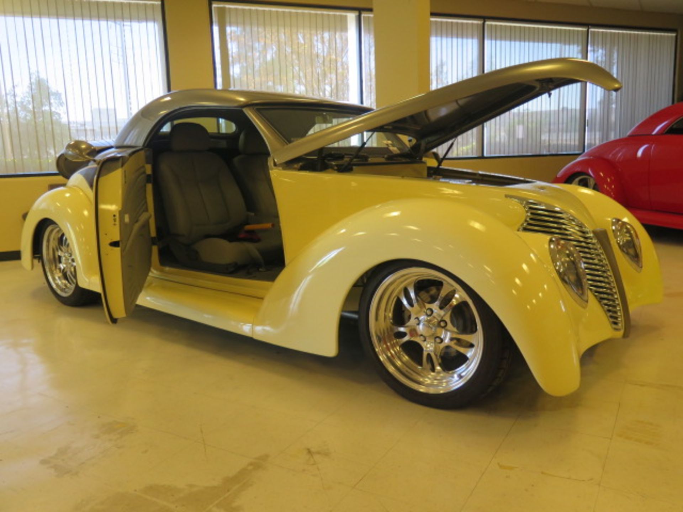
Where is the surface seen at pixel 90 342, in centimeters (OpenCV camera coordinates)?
(-154, 53, 354)

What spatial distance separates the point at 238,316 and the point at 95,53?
493 cm

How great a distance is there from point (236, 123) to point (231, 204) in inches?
29.0

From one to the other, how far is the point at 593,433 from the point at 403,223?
1.12m

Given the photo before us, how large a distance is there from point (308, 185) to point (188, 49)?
16.0 ft

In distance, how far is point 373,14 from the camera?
250 inches

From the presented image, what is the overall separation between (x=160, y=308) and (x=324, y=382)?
123cm

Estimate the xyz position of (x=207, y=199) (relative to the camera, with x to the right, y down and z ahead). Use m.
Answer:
(-0.90, -0.38, 3.86)

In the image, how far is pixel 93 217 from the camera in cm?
343

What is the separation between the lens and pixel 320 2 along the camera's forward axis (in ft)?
24.9

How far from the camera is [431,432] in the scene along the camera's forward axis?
2326mm

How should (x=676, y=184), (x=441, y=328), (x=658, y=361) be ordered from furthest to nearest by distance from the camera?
(x=676, y=184), (x=658, y=361), (x=441, y=328)

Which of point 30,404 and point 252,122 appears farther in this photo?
point 252,122

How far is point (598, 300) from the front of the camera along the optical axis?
2.58 meters

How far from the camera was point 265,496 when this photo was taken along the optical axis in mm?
1922

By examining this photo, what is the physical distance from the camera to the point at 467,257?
2.23m

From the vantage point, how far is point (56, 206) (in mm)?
3977

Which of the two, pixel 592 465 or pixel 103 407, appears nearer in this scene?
pixel 592 465

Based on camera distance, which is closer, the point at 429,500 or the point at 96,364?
the point at 429,500

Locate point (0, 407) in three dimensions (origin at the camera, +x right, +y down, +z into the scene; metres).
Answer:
(-1.57, 0.70, 2.66)

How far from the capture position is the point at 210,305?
10.5ft

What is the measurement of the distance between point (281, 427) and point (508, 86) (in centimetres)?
194

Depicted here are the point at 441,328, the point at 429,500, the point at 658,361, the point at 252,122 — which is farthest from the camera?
the point at 252,122
